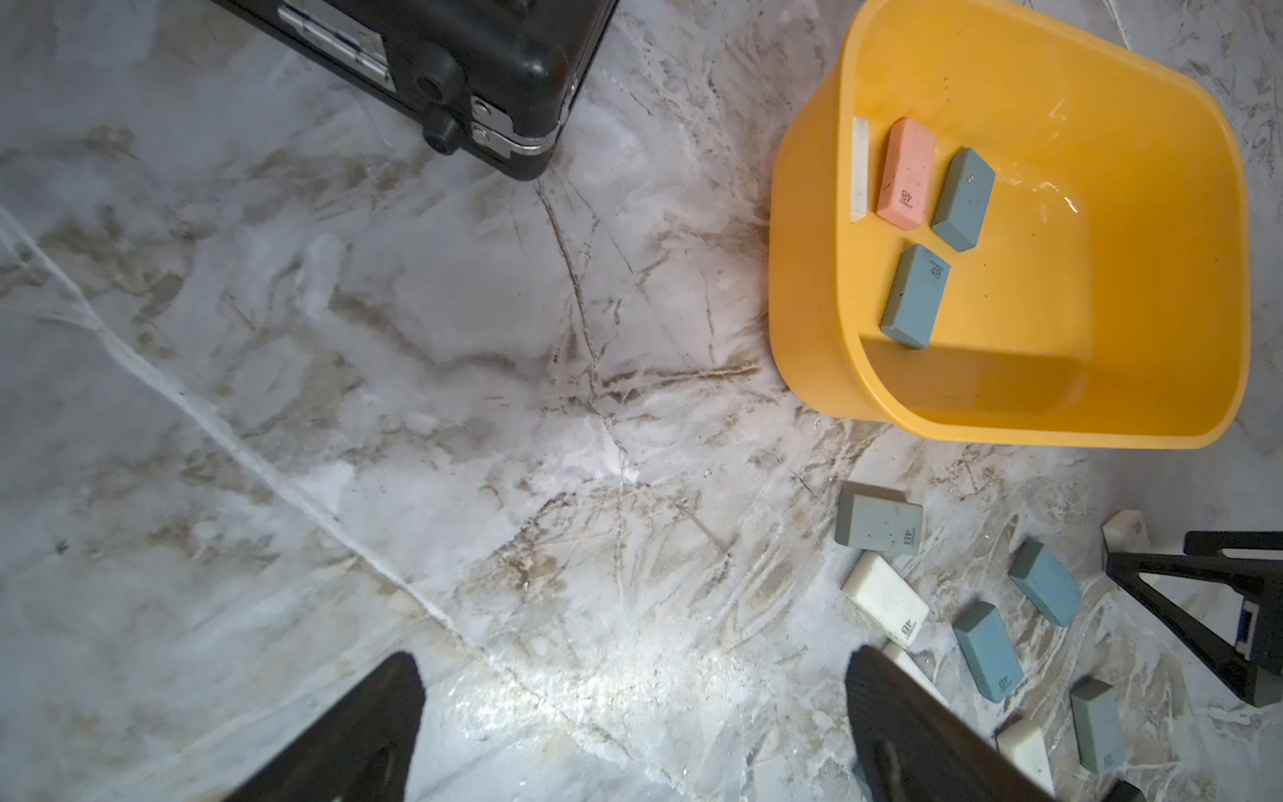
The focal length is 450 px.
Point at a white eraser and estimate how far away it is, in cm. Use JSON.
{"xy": [875, 586], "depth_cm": 22.2}
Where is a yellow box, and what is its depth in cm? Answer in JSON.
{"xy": [1089, 341], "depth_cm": 26.9}
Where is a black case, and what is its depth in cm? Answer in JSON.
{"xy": [478, 68], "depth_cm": 13.2}
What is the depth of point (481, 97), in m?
0.143
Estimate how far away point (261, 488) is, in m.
0.161
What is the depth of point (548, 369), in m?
0.189
